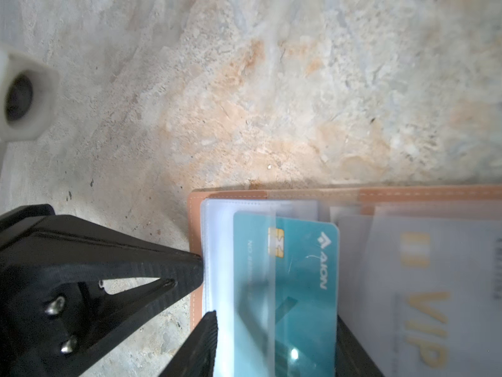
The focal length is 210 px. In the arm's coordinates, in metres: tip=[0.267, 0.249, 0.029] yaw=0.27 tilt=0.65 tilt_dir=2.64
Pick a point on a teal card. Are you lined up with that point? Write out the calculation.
Teal card: at (291, 294)
Going straight down, the gripper lands at: (271, 320)
Error right in the picture ~ 0.012 m
Error up in the picture ~ 0.016 m
Picture right, in the arm's axes = (cos(yaw), sin(yaw)) = (cos(0.27), sin(0.27)) = (0.964, 0.267)
Picture up, in the arm's axes = (-sin(yaw), cos(yaw)) = (-0.267, 0.964)
Move = error right * picture right + error up * picture up = 0.012 * (0.964, 0.267) + 0.016 * (-0.267, 0.964) = (0.007, 0.019) m
New position = tip + move = (0.267, 0.249) + (0.007, 0.019) = (0.274, 0.268) m
Length of the move = sqrt(0.007**2 + 0.019**2) = 0.02025 m
Lined up (within 0.02 m)? 0.02025 >= 0.02, so no
